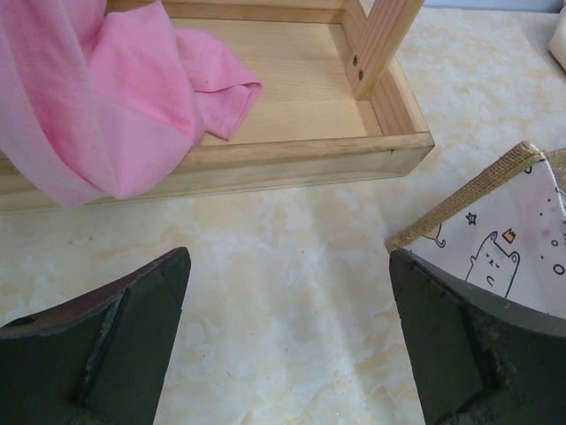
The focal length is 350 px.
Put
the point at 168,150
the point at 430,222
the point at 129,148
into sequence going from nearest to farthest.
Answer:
1. the point at 129,148
2. the point at 168,150
3. the point at 430,222

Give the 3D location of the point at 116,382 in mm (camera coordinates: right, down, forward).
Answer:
(-46, 46, 92)

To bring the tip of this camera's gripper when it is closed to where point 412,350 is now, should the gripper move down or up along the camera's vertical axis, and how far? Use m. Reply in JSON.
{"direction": "down", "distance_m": 0.029}

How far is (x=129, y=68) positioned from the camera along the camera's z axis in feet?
0.865

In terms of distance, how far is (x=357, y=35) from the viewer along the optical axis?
0.386 m

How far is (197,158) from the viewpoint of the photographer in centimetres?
25.7

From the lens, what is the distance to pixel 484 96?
0.433 meters

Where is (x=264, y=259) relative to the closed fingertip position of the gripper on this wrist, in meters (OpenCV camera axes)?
(-0.020, 0.020, 0.138)

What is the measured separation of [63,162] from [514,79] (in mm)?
536

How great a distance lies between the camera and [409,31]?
1.516ft

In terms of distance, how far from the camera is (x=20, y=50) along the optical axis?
11.4cm

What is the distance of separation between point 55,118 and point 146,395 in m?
0.109

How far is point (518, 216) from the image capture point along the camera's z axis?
18.5 centimetres

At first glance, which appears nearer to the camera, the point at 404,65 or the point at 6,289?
the point at 6,289

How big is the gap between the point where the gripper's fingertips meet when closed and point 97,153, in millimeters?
97

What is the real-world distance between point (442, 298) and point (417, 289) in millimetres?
19

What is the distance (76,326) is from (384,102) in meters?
0.342

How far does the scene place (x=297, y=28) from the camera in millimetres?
407

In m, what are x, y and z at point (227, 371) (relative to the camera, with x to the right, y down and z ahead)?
(-0.043, 0.113, 0.247)

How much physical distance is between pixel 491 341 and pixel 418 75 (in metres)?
0.424

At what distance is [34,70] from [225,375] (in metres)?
0.213

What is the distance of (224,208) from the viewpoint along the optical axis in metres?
0.300

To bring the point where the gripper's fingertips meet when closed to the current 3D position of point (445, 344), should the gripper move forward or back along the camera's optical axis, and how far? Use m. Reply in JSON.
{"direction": "back", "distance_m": 0.056}

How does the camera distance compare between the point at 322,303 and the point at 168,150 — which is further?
the point at 322,303

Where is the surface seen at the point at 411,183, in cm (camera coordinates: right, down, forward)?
(12.6, -3.0, 35.1)

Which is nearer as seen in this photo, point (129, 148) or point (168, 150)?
point (129, 148)

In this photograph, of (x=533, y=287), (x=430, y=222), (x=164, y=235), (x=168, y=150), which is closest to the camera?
(x=533, y=287)
